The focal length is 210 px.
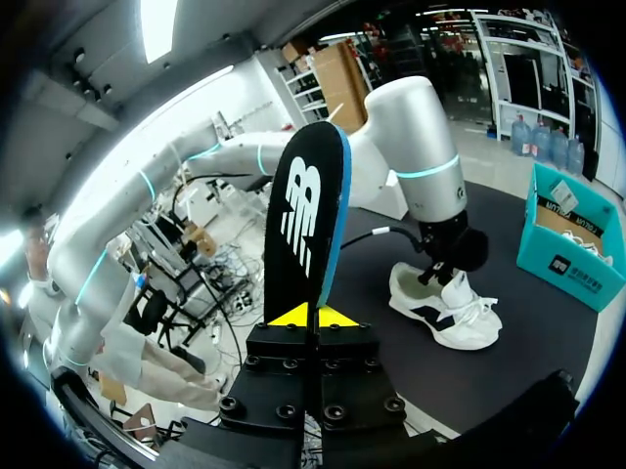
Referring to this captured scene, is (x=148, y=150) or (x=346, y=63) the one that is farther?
(x=148, y=150)

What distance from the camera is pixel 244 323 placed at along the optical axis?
62.13 inches

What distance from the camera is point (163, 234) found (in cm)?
342.6

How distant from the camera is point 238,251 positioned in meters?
2.375

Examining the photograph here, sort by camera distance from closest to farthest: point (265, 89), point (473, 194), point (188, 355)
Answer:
point (473, 194) < point (188, 355) < point (265, 89)

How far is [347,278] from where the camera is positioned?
574 mm

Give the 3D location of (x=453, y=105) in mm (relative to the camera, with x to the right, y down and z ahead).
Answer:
(2836, -2575, 2950)

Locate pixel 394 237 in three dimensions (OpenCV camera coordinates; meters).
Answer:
(0.244, 0.022, 0.602)

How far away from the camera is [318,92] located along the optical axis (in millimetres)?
4282

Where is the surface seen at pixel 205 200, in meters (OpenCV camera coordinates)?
(-1.997, -0.547, 3.409)

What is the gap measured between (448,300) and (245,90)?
5.387 m

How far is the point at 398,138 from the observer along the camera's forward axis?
21.4 centimetres

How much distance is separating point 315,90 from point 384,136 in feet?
15.369

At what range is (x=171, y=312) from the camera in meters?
1.964

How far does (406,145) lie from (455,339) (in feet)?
1.223

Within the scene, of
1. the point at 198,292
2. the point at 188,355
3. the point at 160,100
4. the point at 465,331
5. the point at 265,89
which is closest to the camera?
the point at 465,331

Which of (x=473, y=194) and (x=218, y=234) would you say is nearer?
(x=473, y=194)

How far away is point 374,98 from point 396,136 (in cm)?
5.4

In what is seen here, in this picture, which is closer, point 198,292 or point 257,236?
point 198,292

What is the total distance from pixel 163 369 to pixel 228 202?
333.0 centimetres

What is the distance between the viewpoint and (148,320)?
146.7cm

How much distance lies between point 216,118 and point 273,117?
3845mm

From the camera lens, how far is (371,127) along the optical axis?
24.0 cm
